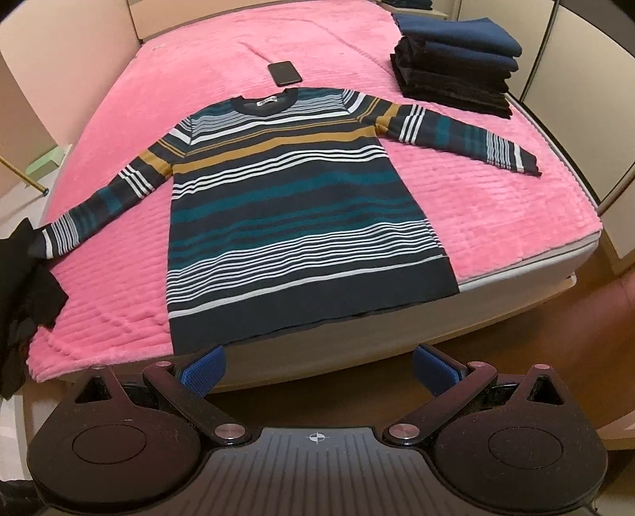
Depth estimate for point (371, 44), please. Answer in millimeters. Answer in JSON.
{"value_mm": 804}

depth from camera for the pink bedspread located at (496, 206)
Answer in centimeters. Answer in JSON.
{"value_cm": 47.8}

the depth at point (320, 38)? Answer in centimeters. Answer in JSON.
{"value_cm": 83.7}

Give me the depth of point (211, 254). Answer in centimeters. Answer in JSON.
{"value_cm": 45.6}

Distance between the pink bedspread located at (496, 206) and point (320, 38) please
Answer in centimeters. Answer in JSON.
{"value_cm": 89.3}

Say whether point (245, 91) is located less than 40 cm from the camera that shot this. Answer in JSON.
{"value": false}

